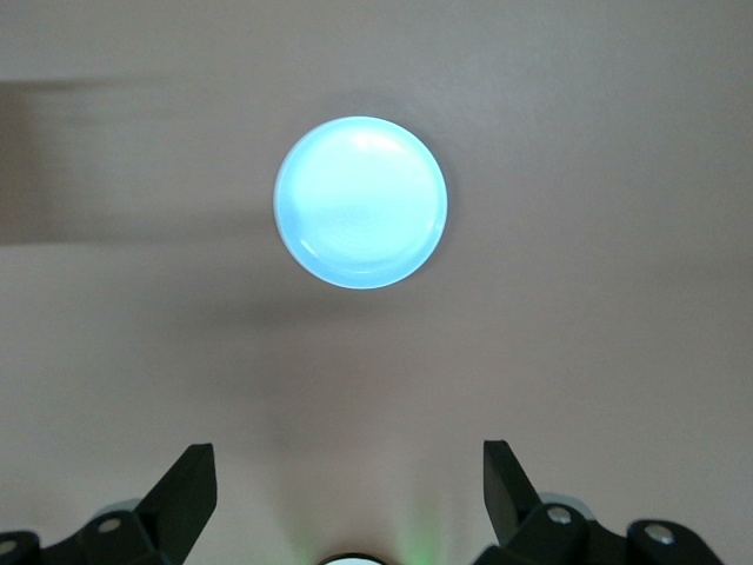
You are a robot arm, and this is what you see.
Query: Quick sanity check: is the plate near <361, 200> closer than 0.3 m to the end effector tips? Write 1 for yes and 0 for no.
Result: 0
